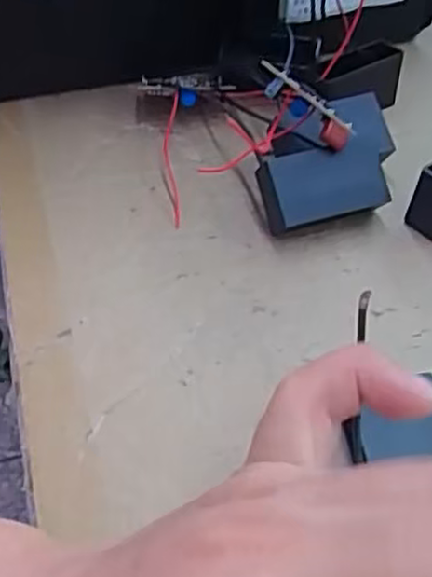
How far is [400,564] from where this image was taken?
11.9cm

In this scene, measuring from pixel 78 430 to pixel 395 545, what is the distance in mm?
144

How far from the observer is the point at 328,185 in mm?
303

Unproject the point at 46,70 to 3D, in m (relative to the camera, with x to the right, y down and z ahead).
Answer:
(-0.085, -0.109, 0.367)

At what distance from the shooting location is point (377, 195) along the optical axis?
0.31m

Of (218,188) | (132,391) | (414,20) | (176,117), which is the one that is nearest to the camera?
(132,391)

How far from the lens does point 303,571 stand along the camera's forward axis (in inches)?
4.82

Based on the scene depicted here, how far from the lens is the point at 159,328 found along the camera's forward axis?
0.901 ft

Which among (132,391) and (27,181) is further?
(27,181)

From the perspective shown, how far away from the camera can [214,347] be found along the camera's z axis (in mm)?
270

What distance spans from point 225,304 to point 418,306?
72 millimetres

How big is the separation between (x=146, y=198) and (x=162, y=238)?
0.03m

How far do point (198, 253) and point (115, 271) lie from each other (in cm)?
3.5

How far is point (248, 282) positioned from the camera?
0.967 feet

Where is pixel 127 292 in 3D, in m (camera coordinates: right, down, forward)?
(-0.035, 0.001, 0.289)

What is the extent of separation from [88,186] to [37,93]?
7.9cm

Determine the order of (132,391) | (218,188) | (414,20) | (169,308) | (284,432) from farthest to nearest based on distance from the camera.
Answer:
(414,20) → (218,188) → (169,308) → (132,391) → (284,432)

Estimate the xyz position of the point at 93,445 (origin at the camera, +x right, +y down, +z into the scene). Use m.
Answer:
(-0.040, 0.052, 0.242)

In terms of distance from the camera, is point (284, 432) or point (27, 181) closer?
point (284, 432)

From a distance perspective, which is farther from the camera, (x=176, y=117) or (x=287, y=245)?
(x=176, y=117)

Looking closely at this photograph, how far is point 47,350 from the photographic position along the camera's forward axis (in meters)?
0.27

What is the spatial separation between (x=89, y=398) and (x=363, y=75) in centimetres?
20.4

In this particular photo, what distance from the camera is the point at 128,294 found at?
0.29 meters
